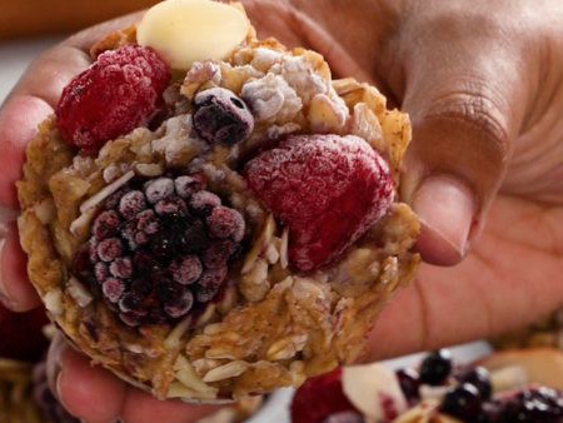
The red berry at column 322, row 193 is at a depth of 20cm.
Out of the point at column 466, row 49 and the point at column 330, row 224, closest to the camera is the point at column 330, row 224.
In camera coordinates, the blueberry at column 222, row 117 has a depth of 20cm.
The distance from the camera to the point at column 272, row 267 is 20cm.
